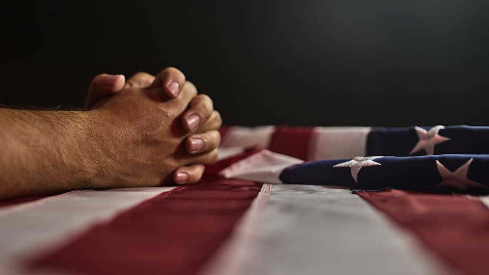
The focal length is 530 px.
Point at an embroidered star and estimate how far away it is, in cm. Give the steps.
Pixel: (358, 164)
Edge pixels: (333, 167), (383, 157)
Size in pixels = sqrt((383 - 333)^2 + (167 - 157)^2) = 51 px
True size ≈ 5.3 cm
Depth = focal length * true size / size in pixels = 530 * 5.3 / 51 = 55.1 cm
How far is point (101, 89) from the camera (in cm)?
61.6
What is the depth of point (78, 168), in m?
0.535
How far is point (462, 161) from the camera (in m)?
0.496
